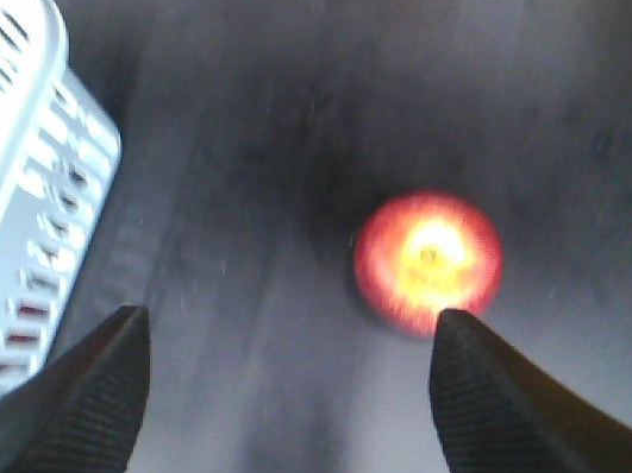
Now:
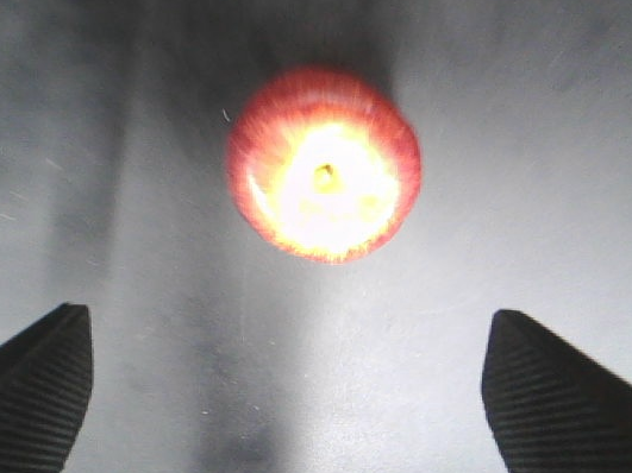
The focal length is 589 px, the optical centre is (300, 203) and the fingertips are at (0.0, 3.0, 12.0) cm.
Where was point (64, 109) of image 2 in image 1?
[238, 230]
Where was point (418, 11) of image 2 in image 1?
[492, 178]
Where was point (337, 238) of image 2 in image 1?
[437, 297]
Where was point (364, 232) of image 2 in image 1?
[458, 295]
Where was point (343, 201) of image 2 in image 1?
[441, 274]
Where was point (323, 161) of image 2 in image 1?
[429, 243]
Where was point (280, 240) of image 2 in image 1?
[394, 297]
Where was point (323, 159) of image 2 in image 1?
[429, 242]
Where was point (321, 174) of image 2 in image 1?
[426, 255]
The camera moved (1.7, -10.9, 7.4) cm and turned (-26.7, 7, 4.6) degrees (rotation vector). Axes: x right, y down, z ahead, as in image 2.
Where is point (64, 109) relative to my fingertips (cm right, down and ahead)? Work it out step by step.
Same point in image 1: (238, 230)
Lens distortion: small
With the camera's turn undone = (238, 230) rotated by (26.7, -7, -4.6) degrees = (144, -54)
Disparity in y = -54 - 109 = -163 px
Pixels from centre = -54 - 203 = -257 px
Depth = (focal length · move down - pixels from centre · move ahead) / disparity = (589 · (-10.9) - (-257) · 7.4) / (-163) = (-6420.1 - (-1901.8)) / (-163) = -4518.3 / (-163) = 27.7 cm
Right of the camera = (x - centre x) · depth / focal length = (64 - 300) · 27.7 / 589 = -11.1 cm
Down from the camera = (y - centre y) · depth / focal length = (109 - 203) · 27.7 / 589 = -4.4 cm
From the fingertips = (right, down, depth) - fingertips = (-11.1, -4.4, 27.7) - (0.0, 3.0, 12.0) = (-11.1, -7.4, 15.7) cm
Between the fingers? no
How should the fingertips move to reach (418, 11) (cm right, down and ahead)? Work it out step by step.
Same point in image 1: (492, 178)
Lens distortion: small
With the camera's turn undone = (492, 178) rotated by (26.7, -7, -4.6) degrees = (421, -134)
Disparity in y = -134 - 11 = -145 px
Pixels from centre = -134 - 203 = -337 px
Depth = (focal length · move down - pixels from centre · move ahead) / disparity = (589 · (-10.9) - (-337) · 7.4) / (-145) = (-6420.1 - (-2493.8)) / (-145) = -3926.3 / (-145) = 27.1 cm
Right of the camera = (x - centre x) · depth / focal length = (418 - 300) · 27.1 / 589 = 5.4 cm
Down from the camera = (y - centre y) · depth / focal length = (11 - 203) · 27.1 / 589 = -8.8 cm
From the fingertips = (right, down, depth) - fingertips = (5.4, -8.8, 27.1) - (0.0, 3.0, 12.0) = (5.4, -11.8, 15.1) cm
Between the fingers? no
